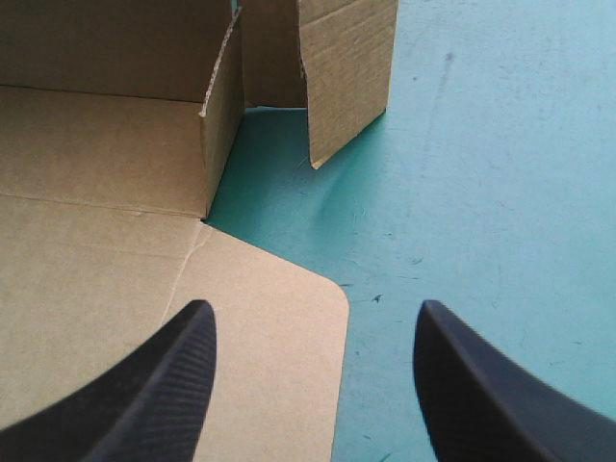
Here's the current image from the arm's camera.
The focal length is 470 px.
**The surface at (139,161) closer than the surface at (64,437)?**
nope

**What is the distance between the camera and the surface at (378,89)? A rough figure will do. Answer in a sentence.**
I'd say 0.32 m.

**Distance of the surface at (117,102) from the lens? A rough figure will do. Tell me briefly.**
0.36 m or so.

**what is distance of the surface at (89,64) to the camera
A rough figure will do. Tell me briefly.**
Roughly 0.34 m.

